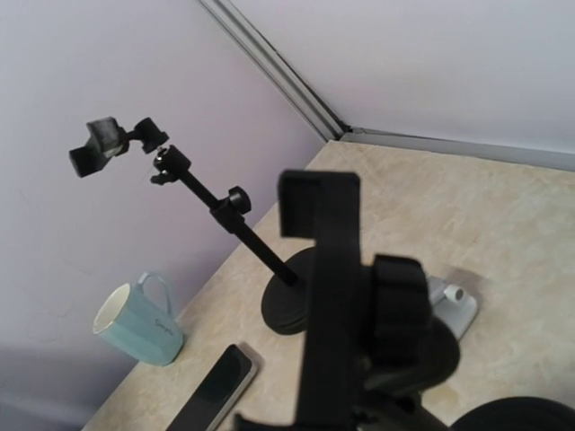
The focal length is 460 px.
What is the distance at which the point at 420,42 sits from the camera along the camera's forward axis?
43.6 centimetres

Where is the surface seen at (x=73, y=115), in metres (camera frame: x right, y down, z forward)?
(-0.308, -0.147, 0.629)

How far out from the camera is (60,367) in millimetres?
689

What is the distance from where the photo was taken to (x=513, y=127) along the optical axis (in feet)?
1.434

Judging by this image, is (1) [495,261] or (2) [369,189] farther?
(2) [369,189]

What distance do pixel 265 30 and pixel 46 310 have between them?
55.2 centimetres

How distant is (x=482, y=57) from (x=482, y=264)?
0.188 metres

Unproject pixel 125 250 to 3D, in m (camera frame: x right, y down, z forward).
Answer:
(-0.249, 0.055, 0.701)

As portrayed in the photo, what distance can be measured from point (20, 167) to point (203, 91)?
0.987ft

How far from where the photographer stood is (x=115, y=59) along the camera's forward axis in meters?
0.637

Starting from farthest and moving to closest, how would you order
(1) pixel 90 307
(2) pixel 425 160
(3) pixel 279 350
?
(1) pixel 90 307 → (2) pixel 425 160 → (3) pixel 279 350

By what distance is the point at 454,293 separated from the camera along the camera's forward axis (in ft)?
1.125

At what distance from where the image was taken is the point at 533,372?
0.916ft

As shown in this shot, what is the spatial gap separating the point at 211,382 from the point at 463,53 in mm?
442

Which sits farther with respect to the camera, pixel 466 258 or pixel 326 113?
pixel 326 113

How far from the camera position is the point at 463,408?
0.979 ft

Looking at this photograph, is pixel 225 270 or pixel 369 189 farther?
pixel 225 270

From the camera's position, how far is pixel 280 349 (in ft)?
1.582

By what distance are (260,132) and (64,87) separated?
0.316 m

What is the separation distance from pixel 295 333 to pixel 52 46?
1.701 ft

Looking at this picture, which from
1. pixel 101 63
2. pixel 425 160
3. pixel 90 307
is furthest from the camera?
pixel 90 307

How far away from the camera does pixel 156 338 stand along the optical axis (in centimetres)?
59.8

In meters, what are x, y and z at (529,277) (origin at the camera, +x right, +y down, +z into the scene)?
(0.192, 0.048, 0.330)
